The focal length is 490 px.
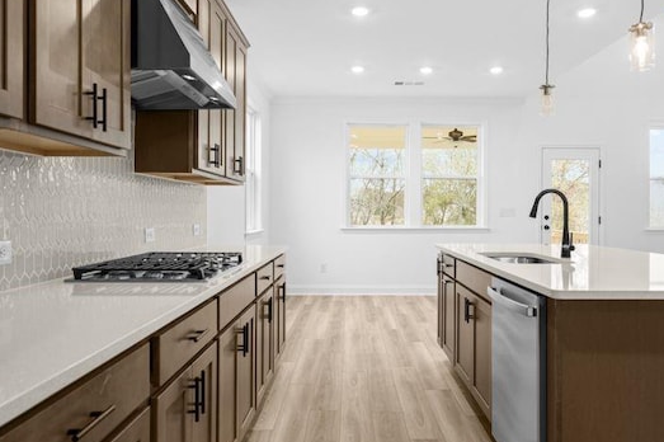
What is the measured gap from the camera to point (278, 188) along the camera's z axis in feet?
21.8

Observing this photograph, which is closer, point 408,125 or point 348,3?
point 348,3

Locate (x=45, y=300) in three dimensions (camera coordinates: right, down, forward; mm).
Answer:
(-820, 227, 1443)

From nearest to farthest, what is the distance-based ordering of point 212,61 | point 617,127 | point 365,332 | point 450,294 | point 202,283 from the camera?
point 202,283, point 212,61, point 450,294, point 365,332, point 617,127

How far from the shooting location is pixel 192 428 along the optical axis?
1.50 metres

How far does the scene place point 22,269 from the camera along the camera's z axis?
1.68 m

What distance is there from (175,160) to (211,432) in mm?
1375

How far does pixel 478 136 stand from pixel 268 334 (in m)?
4.83

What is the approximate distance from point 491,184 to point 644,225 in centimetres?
221

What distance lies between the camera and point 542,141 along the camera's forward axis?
658 cm

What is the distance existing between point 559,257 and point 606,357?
118 centimetres

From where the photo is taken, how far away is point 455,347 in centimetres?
322

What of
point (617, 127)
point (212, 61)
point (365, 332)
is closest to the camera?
point (212, 61)

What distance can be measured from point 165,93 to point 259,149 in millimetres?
3758

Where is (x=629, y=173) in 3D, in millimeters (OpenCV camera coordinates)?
(4124, -661, 6561)

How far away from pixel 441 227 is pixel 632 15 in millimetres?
3432

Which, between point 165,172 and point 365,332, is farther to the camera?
point 365,332

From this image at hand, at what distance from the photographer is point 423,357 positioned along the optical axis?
12.5 feet

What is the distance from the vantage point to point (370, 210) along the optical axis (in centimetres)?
672

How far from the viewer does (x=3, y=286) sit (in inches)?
62.6

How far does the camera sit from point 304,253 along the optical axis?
666 centimetres

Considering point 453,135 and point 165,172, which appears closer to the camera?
point 165,172

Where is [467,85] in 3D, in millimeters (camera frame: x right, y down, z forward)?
(1675, -1665, 5899)
